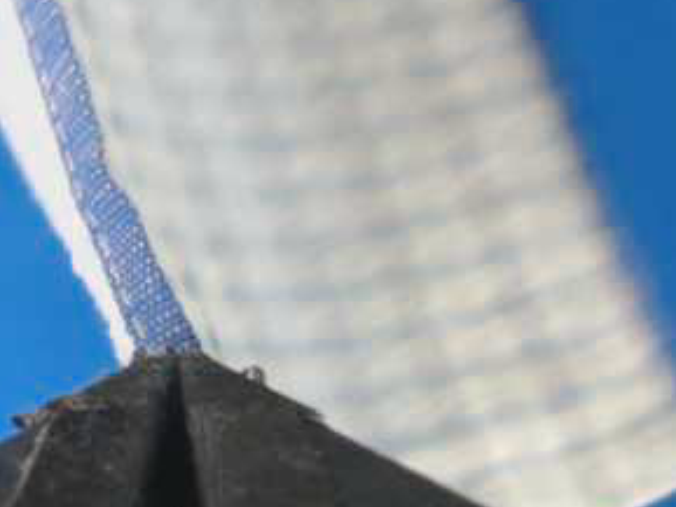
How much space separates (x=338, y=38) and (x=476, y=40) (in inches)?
1.44

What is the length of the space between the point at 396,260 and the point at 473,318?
0.023 m

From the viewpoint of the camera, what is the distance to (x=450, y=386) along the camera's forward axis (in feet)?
1.209

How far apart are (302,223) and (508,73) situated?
6.8cm

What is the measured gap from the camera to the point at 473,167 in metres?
0.383

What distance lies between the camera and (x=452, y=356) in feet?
1.214

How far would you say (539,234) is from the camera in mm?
383

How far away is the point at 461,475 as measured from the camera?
366 millimetres

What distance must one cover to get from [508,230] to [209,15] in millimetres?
90

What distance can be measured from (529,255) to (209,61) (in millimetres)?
92

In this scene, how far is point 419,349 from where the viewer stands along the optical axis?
1.210 feet

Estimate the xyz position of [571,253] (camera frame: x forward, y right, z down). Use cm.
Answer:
(38.4, 5.7, 0.0)

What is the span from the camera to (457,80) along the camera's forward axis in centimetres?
38.7

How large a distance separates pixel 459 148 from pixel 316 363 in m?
0.066

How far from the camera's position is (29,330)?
35.3 centimetres

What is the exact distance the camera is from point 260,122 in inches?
14.58

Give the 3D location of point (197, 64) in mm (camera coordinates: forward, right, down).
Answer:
(368, -34, -46)

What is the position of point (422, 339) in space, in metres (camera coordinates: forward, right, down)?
(0.369, 0.020, 0.021)
